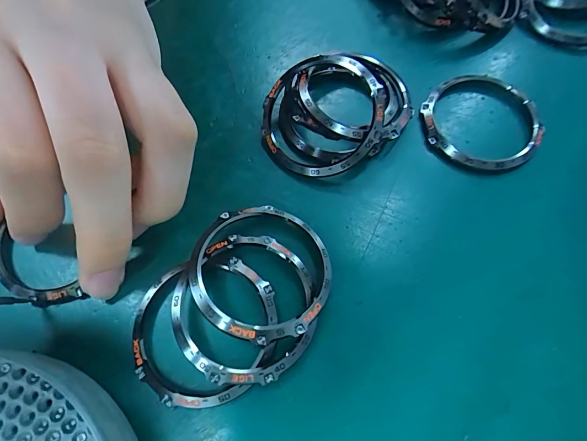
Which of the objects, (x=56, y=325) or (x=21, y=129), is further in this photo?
(x=56, y=325)

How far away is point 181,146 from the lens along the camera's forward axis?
4.29 inches

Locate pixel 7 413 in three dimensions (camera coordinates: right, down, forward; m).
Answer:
(-0.084, 0.056, 0.102)

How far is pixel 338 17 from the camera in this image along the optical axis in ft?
0.593

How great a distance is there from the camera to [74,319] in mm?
121

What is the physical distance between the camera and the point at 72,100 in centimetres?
9.4

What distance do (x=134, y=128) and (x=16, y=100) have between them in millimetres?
29

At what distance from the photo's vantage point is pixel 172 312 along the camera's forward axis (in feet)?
0.362

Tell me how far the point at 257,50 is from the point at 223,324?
181 mm

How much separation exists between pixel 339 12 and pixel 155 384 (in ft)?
0.615

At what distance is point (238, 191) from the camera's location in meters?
0.136

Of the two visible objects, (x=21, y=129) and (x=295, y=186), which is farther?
(x=295, y=186)

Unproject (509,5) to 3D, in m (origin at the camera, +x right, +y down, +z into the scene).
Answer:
(0.104, -0.103, 0.167)

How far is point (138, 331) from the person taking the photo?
11.3 centimetres

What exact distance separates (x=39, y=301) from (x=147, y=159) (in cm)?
6.3

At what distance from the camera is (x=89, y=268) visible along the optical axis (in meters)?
0.110

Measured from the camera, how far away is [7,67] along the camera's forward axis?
0.092 metres

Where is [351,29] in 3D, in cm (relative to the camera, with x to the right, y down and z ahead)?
(2.9, -9.4, 17.1)

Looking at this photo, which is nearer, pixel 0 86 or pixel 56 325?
pixel 0 86

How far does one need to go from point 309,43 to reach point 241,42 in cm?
5.8

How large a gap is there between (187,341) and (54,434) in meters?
0.044
